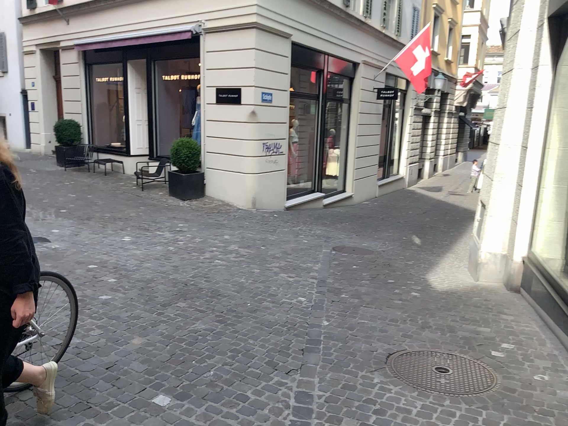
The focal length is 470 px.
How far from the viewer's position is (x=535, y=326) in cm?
423

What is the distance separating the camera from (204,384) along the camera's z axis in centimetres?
290

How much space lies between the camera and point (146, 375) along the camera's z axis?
294 centimetres

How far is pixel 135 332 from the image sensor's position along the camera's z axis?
3.57 m

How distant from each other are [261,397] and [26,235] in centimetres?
165

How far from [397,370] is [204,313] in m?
1.72

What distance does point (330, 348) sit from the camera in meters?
3.62

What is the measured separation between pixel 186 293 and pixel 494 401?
285 centimetres

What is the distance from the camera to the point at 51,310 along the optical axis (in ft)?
12.6

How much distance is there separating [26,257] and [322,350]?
2327mm

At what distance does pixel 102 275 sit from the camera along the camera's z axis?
488 cm

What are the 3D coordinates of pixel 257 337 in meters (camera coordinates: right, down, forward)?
(-0.17, 0.98, 3.72)

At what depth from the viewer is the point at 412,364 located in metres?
3.40

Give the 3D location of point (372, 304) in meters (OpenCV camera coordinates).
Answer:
(0.94, 0.91, 4.75)

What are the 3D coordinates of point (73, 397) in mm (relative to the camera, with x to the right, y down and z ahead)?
(-1146, 1023, 2625)

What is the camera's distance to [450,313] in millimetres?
4562
